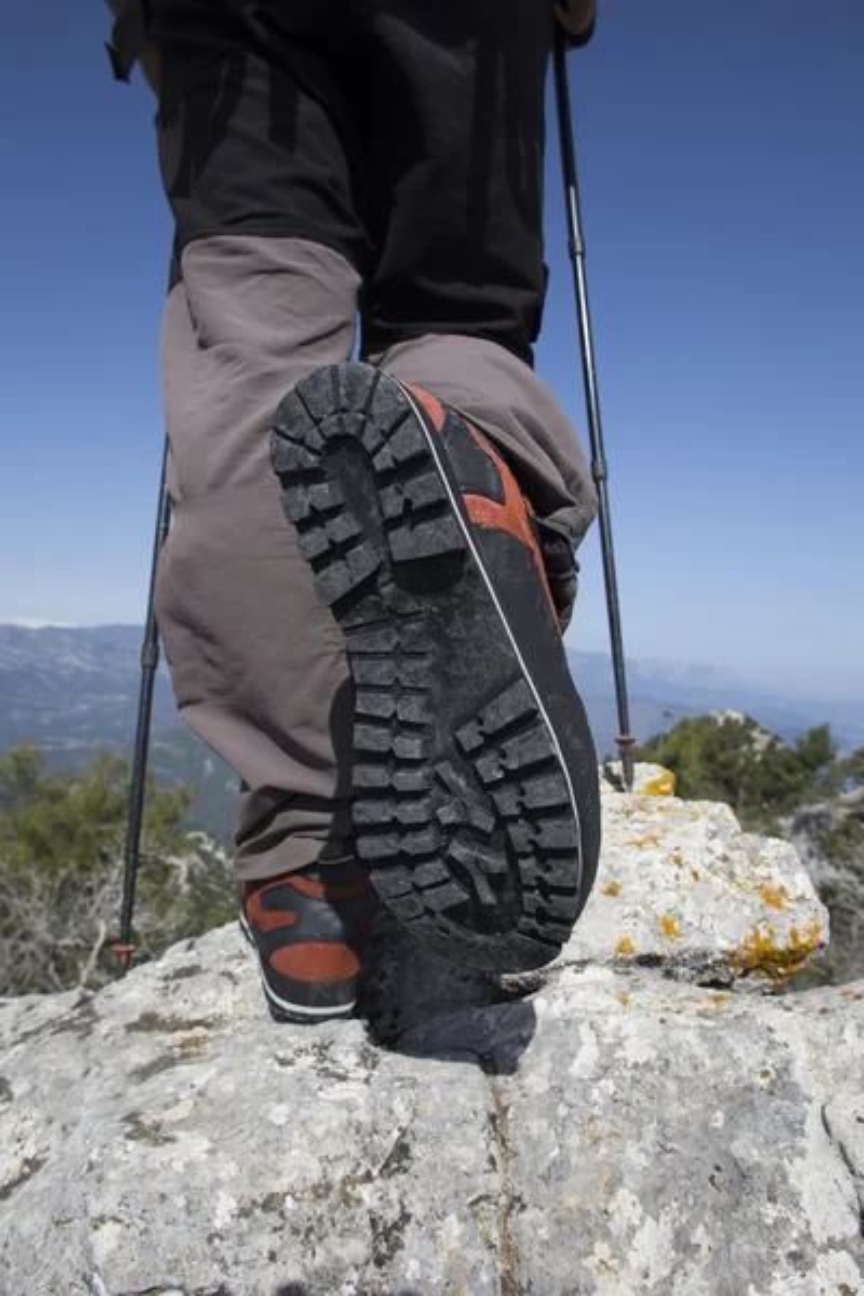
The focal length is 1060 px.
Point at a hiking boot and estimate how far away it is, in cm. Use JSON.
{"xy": [446, 668], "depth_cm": 54.7}
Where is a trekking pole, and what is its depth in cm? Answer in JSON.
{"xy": [592, 420], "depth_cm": 106.9}
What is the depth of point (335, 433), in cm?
54.5
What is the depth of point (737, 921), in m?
0.752
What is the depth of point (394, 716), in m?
0.557
